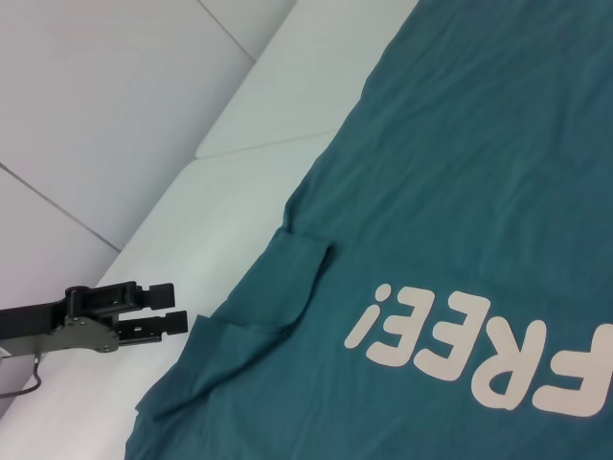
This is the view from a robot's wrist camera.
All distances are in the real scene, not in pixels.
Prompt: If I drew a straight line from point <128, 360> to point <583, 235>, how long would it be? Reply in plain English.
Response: Somewhere around 46.5 centimeters.

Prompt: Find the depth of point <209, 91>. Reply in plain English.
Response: 95.2 centimeters.

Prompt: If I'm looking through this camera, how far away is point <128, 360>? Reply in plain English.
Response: Maybe 61.0 centimeters.

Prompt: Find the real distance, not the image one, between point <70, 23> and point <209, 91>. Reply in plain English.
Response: The distance is about 22.4 centimeters.

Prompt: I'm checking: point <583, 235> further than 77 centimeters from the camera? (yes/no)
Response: No.

